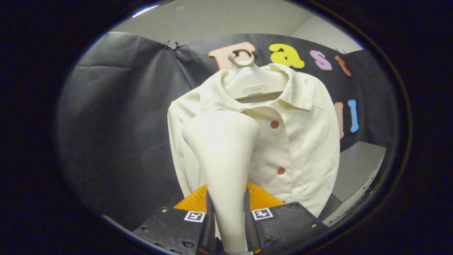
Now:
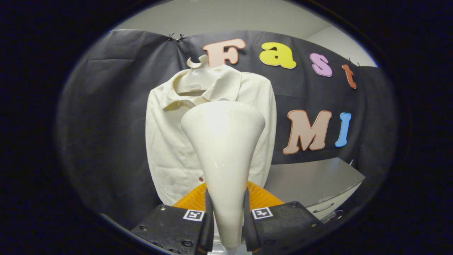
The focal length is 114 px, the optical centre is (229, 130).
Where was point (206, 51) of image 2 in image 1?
[213, 58]
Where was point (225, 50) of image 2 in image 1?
[233, 55]
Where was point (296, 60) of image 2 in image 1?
[302, 59]
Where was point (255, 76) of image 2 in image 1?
[309, 76]
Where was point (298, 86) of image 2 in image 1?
hidden
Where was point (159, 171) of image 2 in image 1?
hidden
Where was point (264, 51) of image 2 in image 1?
[274, 53]
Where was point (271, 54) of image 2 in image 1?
[281, 55]
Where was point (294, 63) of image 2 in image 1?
[302, 63]
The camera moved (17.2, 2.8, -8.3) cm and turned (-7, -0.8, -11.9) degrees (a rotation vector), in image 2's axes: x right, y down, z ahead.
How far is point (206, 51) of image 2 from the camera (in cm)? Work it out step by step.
Match in image 1: (213, 58)
Lens distortion: too large to triangulate
Estimated depth: about 57.4 cm
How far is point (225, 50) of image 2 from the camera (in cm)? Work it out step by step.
Match in image 1: (233, 55)
Lens distortion: too large to triangulate
Estimated depth: about 55.7 cm
